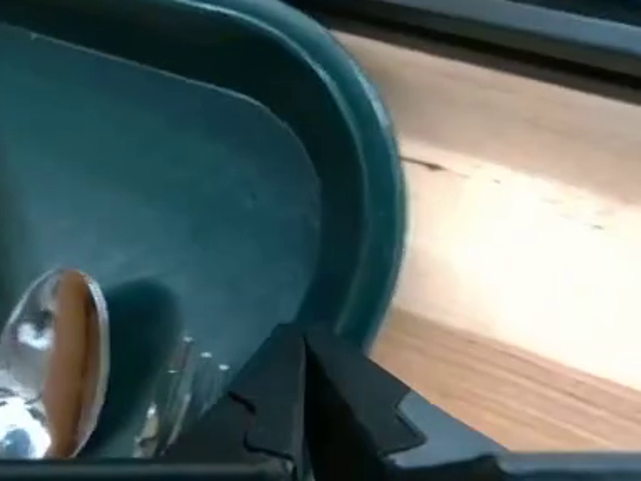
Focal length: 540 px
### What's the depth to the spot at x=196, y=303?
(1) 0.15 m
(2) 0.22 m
(1) 0.15 m

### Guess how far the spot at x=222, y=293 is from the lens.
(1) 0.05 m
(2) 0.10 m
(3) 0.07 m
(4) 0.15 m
(4) 0.15 m

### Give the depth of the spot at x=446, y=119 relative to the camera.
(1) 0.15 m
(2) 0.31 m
(1) 0.15 m

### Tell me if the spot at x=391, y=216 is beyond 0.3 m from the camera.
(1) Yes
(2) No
(2) No

